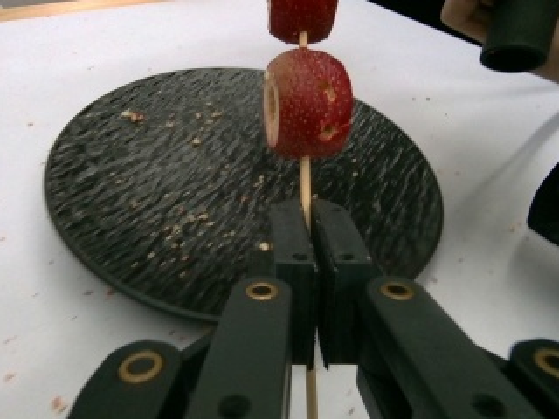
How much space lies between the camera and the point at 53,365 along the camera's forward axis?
0.452ft

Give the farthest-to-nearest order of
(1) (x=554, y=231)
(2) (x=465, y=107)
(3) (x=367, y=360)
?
(2) (x=465, y=107) > (1) (x=554, y=231) > (3) (x=367, y=360)

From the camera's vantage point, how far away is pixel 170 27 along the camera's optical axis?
0.38 metres

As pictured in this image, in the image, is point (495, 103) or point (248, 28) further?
point (248, 28)

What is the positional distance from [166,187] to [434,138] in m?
0.21

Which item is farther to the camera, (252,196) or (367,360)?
(252,196)

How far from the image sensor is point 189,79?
0.27m

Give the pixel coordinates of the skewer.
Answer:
(306,178)

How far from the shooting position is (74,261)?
0.561 feet

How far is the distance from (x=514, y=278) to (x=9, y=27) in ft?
1.42

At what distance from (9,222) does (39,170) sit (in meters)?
0.04

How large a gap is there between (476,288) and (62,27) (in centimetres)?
39.5

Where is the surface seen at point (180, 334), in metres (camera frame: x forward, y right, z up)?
(0.155, -0.041, -0.052)

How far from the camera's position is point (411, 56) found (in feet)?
1.34

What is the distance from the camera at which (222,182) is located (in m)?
0.21

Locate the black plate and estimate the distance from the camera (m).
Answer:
(158, 201), 0.190 m

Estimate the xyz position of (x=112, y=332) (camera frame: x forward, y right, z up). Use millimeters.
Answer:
(151, -68, -50)

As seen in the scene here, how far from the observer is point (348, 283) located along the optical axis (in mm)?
76

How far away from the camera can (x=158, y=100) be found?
0.24 metres
